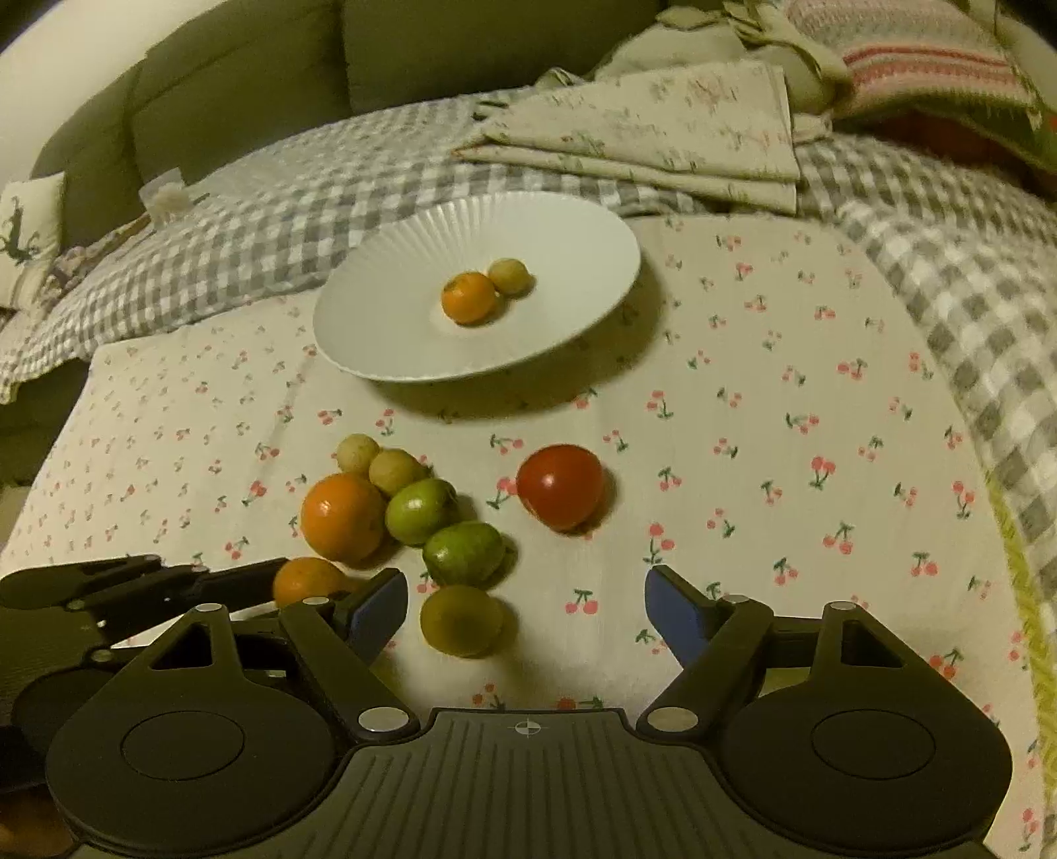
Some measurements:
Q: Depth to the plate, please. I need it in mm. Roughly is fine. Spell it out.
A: Three hundred thirty-two millimetres
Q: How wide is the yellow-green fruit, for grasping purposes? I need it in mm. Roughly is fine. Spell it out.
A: Thirty-two millimetres
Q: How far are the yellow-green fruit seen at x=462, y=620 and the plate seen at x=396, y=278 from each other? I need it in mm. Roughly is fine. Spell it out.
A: Two hundred fifty-five millimetres
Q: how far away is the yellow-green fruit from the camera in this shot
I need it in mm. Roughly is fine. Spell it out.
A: One hundred seventy-eight millimetres
